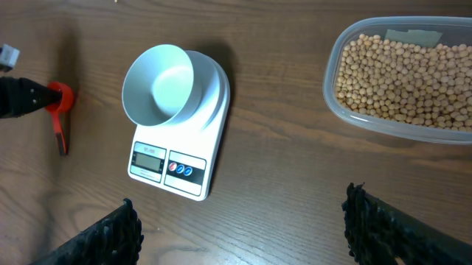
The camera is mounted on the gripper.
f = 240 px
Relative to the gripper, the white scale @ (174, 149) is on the left.
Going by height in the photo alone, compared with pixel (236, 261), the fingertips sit higher.
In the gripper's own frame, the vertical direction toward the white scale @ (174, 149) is down.
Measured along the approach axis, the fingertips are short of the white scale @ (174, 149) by 25.2 centimeters.
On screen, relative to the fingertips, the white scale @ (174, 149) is higher.
